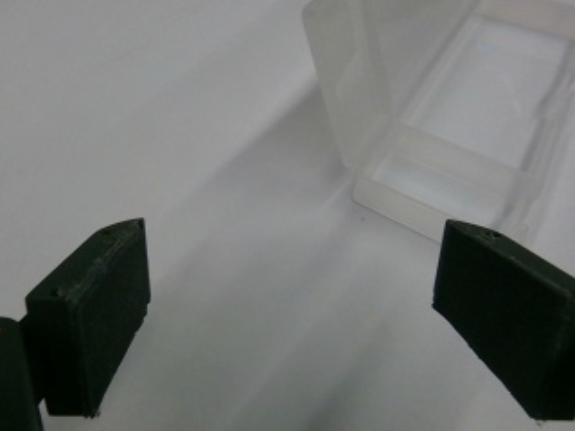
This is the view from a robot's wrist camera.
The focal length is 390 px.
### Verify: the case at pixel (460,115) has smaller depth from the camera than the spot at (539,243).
Nope.

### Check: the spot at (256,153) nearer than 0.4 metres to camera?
Yep.

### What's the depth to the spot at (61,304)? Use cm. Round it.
6

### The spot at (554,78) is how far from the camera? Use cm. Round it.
26

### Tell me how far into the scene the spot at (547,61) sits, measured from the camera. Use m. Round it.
0.27

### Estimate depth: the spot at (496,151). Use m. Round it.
0.22

